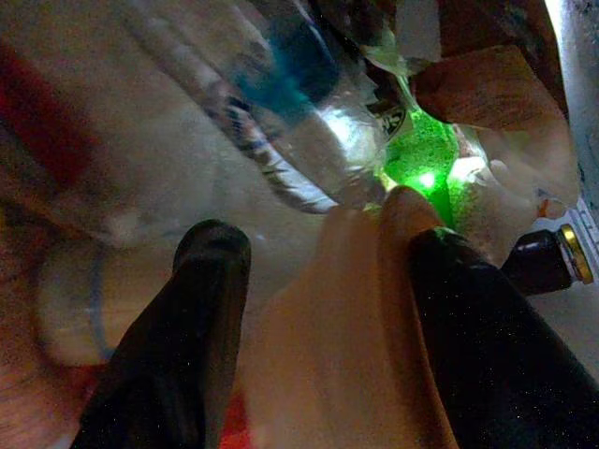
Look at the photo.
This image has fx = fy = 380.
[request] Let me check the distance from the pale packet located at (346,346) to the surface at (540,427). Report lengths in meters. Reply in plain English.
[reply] The actual distance between the pale packet located at (346,346) and the surface at (540,427) is close to 0.047 m.
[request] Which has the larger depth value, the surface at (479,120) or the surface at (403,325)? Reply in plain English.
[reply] Between the surface at (479,120) and the surface at (403,325), the object deeper in the scene is the surface at (479,120).
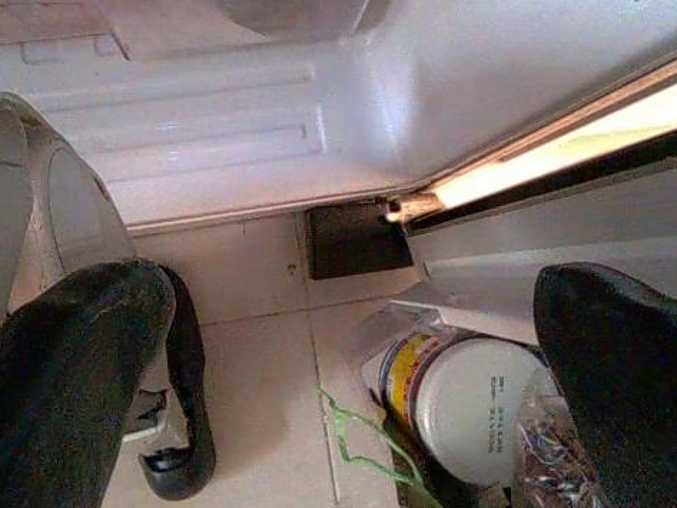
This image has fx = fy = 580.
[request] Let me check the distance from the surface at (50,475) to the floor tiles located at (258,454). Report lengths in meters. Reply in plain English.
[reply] The actual distance between the surface at (50,475) and the floor tiles located at (258,454) is close to 0.570 m.
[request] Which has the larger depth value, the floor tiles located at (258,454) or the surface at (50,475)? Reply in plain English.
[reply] Between the floor tiles located at (258,454) and the surface at (50,475), the object deeper in the scene is the floor tiles located at (258,454).
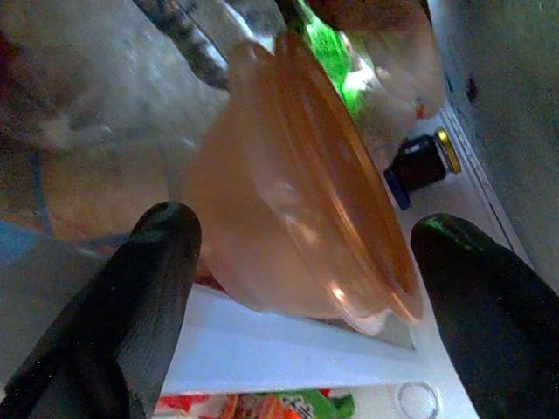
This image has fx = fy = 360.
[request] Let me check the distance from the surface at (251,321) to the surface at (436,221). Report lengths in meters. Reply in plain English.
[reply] The actual distance between the surface at (251,321) and the surface at (436,221) is close to 0.085 m.
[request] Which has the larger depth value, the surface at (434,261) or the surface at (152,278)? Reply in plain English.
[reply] Between the surface at (434,261) and the surface at (152,278), the object deeper in the scene is the surface at (434,261).
